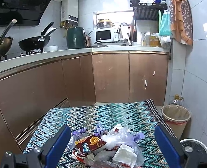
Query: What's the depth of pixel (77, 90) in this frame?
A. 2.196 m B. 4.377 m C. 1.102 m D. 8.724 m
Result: C
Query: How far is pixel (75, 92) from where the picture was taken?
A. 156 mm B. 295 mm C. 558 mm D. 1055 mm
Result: D
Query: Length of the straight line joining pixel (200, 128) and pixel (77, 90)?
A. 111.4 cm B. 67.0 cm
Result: A
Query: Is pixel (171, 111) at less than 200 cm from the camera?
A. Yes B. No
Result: A
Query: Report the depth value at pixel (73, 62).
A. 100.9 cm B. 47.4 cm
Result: A
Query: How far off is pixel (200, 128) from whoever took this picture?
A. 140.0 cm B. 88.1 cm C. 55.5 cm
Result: C
